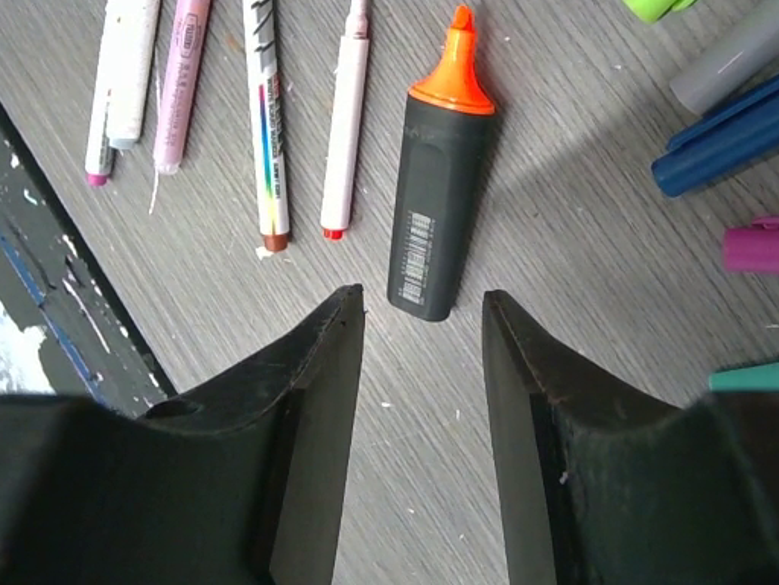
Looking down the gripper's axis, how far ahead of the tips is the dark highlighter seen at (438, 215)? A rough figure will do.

4 centimeters.

